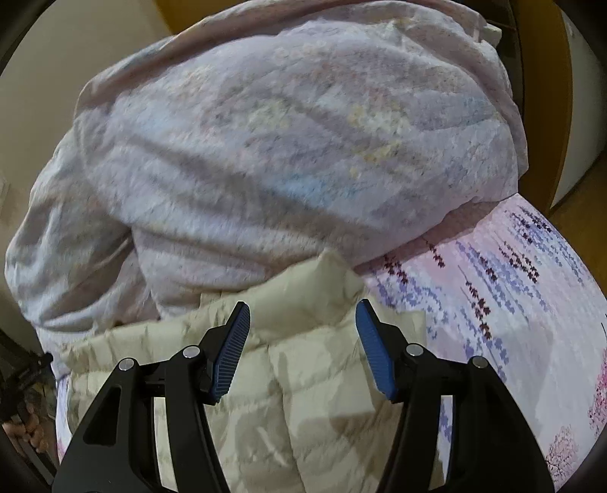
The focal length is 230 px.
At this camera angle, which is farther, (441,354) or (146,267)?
(146,267)

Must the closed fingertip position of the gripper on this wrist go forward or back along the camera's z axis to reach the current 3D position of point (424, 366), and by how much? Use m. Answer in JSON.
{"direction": "back", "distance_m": 0.067}

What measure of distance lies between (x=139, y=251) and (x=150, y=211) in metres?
0.085

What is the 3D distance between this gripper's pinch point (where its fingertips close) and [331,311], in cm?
7.9

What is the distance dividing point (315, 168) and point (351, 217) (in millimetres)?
54

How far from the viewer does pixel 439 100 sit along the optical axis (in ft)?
0.564

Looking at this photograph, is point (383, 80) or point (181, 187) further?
point (181, 187)

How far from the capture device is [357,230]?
21.7 centimetres

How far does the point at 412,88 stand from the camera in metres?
0.166

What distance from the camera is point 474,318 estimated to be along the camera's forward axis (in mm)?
187

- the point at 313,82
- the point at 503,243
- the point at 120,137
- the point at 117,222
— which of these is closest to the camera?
the point at 313,82

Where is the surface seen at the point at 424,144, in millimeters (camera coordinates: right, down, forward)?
(113, -96, 181)

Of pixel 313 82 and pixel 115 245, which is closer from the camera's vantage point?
pixel 313 82

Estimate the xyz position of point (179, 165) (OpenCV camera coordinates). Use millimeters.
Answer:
(-118, -79, 193)

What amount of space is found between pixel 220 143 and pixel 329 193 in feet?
0.343

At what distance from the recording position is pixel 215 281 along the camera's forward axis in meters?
0.246

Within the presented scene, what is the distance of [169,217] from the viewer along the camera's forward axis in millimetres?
213

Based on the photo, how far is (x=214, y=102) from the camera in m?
0.170

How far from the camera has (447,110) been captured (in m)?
0.176

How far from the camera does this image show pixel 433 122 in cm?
17.8

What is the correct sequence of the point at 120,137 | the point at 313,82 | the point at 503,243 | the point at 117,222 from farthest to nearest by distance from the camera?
1. the point at 117,222
2. the point at 503,243
3. the point at 120,137
4. the point at 313,82

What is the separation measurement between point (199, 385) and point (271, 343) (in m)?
0.154

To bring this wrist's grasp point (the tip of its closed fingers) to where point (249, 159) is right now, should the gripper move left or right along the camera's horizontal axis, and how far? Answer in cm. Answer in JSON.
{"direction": "left", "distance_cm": 4.6}

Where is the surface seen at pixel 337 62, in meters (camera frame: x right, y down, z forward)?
(0.030, -0.160, 0.154)

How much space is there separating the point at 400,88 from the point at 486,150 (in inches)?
5.35

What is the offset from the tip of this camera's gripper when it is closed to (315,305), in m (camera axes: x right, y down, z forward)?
(0.010, 0.013, 0.069)

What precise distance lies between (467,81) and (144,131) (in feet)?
1.214
